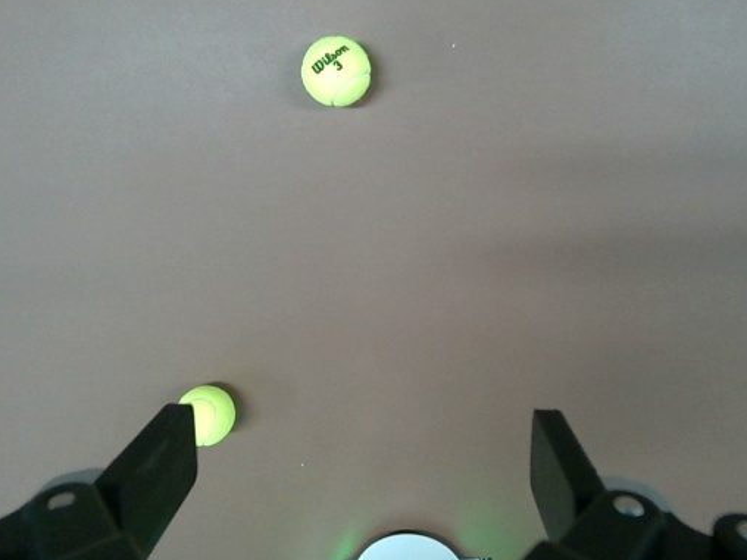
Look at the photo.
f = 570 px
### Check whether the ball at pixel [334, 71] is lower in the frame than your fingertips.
No

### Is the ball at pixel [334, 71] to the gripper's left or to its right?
Left

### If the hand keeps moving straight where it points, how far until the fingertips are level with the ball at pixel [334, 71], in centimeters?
Approximately 40 cm

